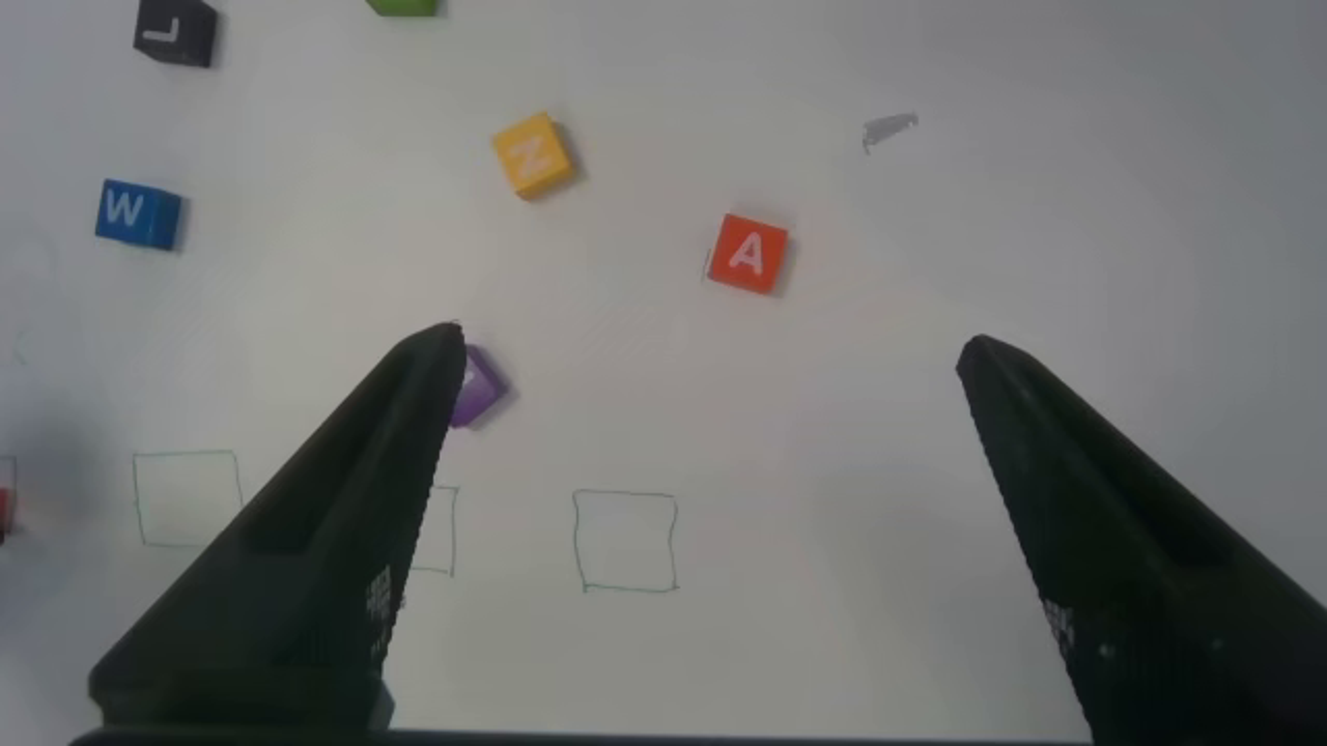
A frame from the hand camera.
Question: Jaw opening for the block @ [527, 146]?
Answer: 1.2 inches

Question: What depth would a depth sensor at the camera report for the block @ [527, 146]?
Answer: 12.4 inches

Question: Need depth of the blue cube from the camera.
Answer: 13.0 inches

